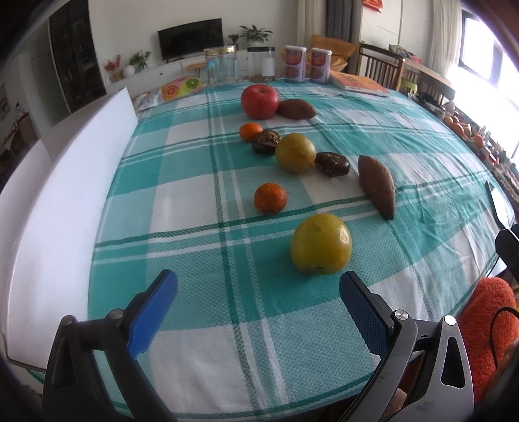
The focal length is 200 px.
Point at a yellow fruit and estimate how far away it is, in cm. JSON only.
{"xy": [321, 241], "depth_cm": 13.6}
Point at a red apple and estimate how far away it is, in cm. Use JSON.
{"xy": [260, 101], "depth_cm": 29.3}
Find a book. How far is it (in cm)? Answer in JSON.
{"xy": [350, 82], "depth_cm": 47.9}
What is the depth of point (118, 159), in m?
0.271
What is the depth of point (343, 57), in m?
1.563
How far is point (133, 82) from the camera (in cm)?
187.1
